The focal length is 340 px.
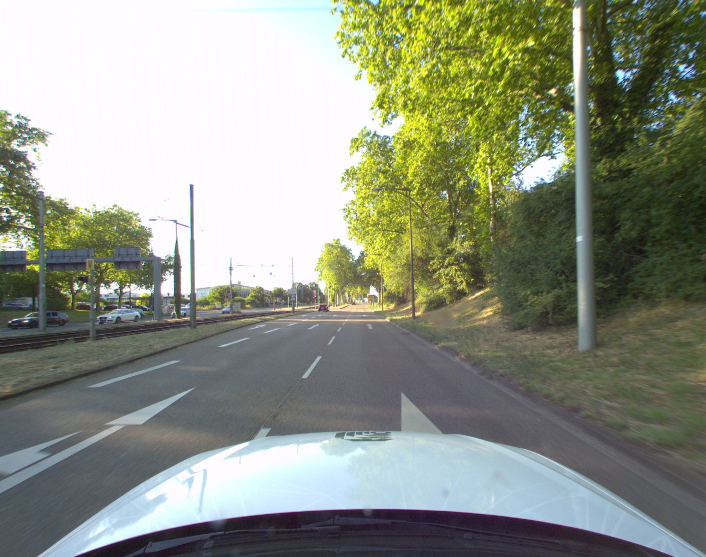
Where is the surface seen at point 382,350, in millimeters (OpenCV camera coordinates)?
(977, 2355, 11081)

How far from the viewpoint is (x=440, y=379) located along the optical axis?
6624mm

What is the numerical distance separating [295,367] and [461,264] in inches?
863

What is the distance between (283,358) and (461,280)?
20.4 meters

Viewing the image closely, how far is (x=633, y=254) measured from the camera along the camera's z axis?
35.2 ft

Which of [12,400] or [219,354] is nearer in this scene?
[12,400]

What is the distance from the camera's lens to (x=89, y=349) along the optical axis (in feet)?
38.2

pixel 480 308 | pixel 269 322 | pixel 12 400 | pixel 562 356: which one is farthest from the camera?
pixel 269 322

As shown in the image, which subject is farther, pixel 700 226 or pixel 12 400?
pixel 700 226

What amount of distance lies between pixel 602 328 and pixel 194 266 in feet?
62.2

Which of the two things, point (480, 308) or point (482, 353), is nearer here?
point (482, 353)

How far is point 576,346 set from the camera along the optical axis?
8.05m

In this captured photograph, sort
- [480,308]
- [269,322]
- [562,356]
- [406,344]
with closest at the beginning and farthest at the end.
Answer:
[562,356], [406,344], [480,308], [269,322]

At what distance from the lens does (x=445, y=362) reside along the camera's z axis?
8.62 metres

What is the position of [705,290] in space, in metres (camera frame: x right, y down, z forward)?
(7.92, 0.29, 7.56)

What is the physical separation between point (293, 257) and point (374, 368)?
43.3 meters

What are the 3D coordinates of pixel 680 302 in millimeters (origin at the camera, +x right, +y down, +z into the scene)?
(7503, 552, 7700)

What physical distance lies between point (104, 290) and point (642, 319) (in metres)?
69.2

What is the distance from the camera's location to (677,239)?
27.7 feet

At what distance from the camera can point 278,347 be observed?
12406mm

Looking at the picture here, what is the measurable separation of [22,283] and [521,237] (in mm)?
67665

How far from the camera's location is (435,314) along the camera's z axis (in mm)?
24561

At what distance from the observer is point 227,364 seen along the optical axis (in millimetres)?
9139
